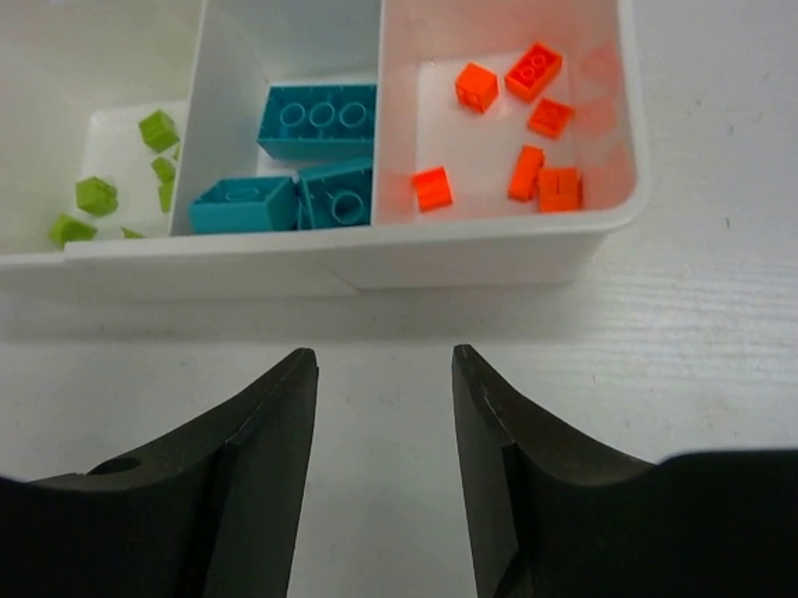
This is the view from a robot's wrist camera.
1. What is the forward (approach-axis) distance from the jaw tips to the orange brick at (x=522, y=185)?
115 mm
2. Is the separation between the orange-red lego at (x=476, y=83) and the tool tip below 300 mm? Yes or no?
Yes
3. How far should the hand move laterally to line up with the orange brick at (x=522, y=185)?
60 mm to the right
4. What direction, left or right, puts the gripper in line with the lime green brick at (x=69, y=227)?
Left
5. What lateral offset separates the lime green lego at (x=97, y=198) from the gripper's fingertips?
163 mm to the left
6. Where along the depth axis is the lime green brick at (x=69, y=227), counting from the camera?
304 mm
